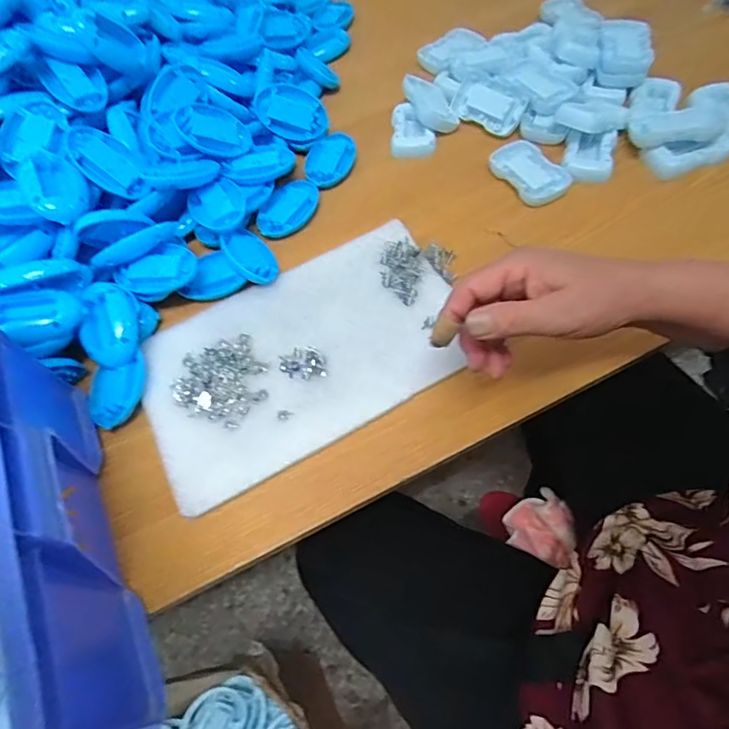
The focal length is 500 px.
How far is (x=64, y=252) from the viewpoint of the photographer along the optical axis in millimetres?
465

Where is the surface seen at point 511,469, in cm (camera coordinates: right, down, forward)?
(34.4, 24.7, 118.2)

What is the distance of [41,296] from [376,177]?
37.2cm

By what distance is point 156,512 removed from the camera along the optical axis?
0.414 metres

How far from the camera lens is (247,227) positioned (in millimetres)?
558

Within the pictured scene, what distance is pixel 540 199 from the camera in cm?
54.7

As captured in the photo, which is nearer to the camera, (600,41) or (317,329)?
(317,329)

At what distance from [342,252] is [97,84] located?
0.310 metres

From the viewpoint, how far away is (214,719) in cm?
81.9

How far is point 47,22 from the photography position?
1.699 feet

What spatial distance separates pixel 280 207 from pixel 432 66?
0.994 feet

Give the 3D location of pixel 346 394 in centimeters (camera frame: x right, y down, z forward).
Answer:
(-1.6, 2.7, 44.8)

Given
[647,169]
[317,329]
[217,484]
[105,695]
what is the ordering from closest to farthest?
[105,695] → [217,484] → [317,329] → [647,169]

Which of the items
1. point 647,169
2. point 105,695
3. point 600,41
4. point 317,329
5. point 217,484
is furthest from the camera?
point 600,41

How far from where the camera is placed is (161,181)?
0.499 meters

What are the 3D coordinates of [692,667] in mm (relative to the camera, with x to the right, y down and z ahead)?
(162, 149, 248)

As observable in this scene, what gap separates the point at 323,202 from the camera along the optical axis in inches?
23.14

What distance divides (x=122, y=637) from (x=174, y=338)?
0.265 meters

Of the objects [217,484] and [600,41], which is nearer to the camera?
[217,484]

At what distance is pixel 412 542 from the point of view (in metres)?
0.608

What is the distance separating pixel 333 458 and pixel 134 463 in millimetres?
175

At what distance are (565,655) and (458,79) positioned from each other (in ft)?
2.077

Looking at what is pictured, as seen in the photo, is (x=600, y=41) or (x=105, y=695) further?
(x=600, y=41)
